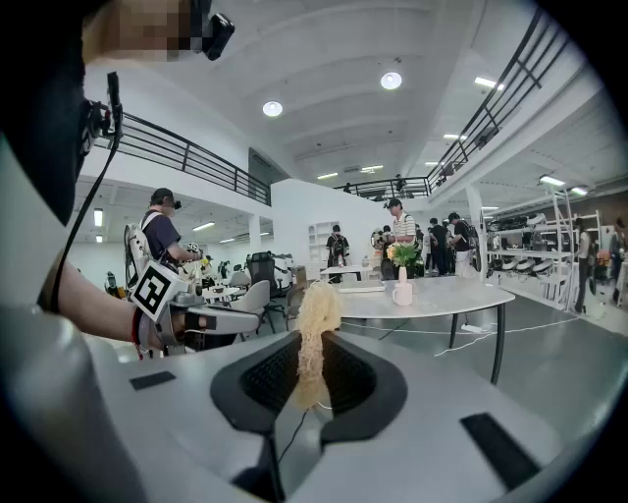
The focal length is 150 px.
Distance from point (194, 180) to point (323, 249), in m?
~3.63 m
Point (414, 253) vs point (323, 249): is the first one farther from the camera?
no
Depth of point (317, 231) from the viewer, in m?
~4.34 m
Let me know the depth of point (278, 177). Use m.
~5.63 m
Camera-to-point (380, 290) range, in m?
~0.88 m
What is the distance between the camera and point (194, 180), in m?
~2.47 m
Roughly how far is point (414, 253) from point (278, 177) in the actual scene, in m?
~6.08 m
Where along the depth axis is point (421, 164), counting from the camera, in m?
~4.51 m
